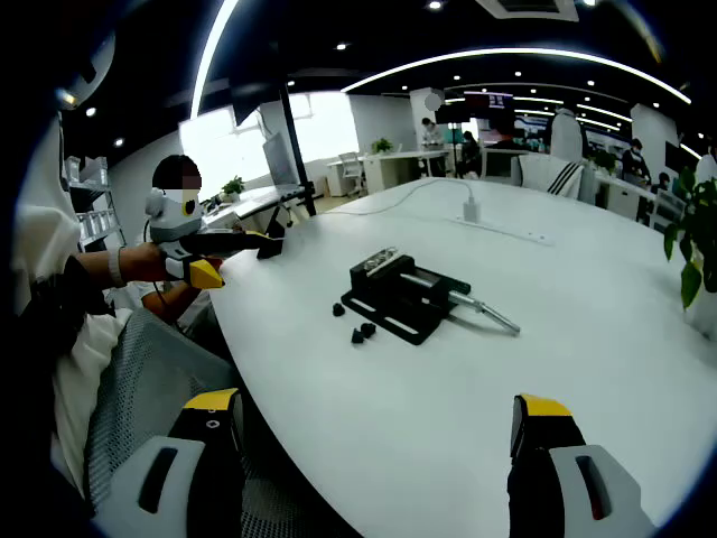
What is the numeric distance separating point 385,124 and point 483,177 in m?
4.045

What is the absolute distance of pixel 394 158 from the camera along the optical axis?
3580mm

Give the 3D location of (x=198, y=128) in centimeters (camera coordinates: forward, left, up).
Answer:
(252.3, 287.6, 259.6)

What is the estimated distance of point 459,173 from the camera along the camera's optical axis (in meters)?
3.334

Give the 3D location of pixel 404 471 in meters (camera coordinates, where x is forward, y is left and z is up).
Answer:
(0.150, -0.027, -0.153)

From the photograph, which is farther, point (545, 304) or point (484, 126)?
point (484, 126)

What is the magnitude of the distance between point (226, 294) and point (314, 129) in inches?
180.74

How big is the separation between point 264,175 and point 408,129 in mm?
3737

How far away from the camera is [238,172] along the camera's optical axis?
10.759 feet

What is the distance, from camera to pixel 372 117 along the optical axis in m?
4.381

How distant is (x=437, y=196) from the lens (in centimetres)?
81.6

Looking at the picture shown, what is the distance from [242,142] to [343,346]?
14.384 feet

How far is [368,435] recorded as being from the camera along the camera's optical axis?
184mm

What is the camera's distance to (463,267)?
390mm

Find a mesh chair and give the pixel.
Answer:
(145,369)

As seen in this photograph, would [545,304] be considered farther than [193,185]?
Yes

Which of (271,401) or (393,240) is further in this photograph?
(393,240)

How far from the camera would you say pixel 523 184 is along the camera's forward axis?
0.873m
